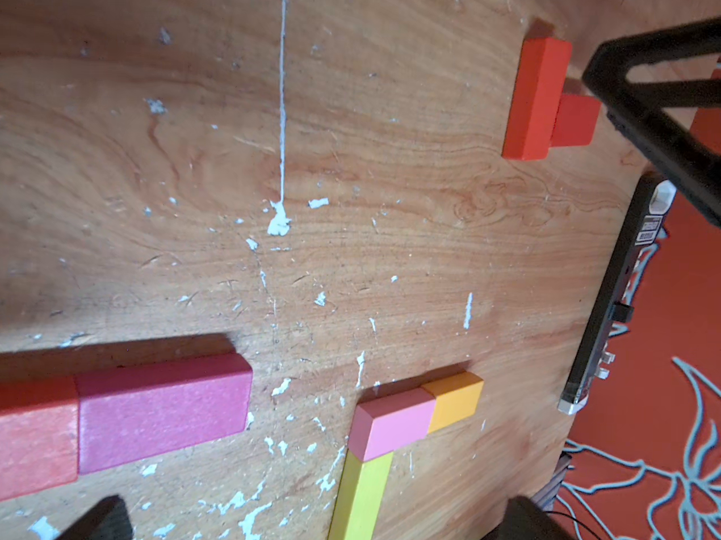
Input: From this photo, how wide is the pink block at (162, 408)? Reply in plain English.
Output: roughly 3.1 cm
Input: What's the end-to-end length of the pink block at (162, 408)? Reply in plain English.
Output: It's about 5.8 cm long.
Input: Report the depth value at the pink block at (162, 408). Reply in plain English.
Output: 13.3 cm, roughly.
